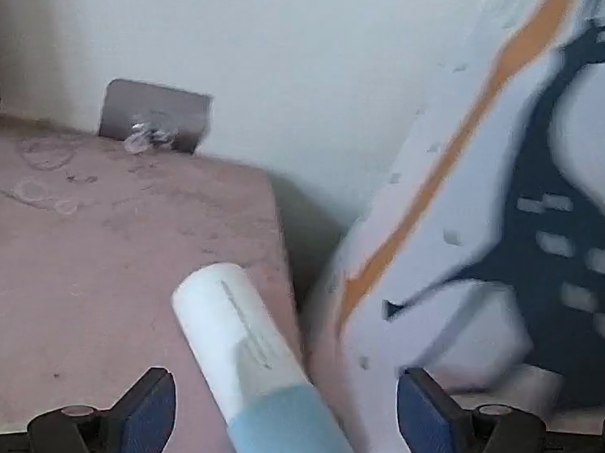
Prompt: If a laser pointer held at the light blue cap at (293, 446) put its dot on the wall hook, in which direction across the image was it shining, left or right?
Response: Left

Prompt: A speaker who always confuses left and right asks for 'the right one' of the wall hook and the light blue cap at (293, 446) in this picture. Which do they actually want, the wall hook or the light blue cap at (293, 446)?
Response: The wall hook

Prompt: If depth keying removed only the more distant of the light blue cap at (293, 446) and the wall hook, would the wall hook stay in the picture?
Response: No

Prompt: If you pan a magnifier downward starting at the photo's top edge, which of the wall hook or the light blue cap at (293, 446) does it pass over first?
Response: The wall hook

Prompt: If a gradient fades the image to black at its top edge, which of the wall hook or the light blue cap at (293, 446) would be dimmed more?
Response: The wall hook

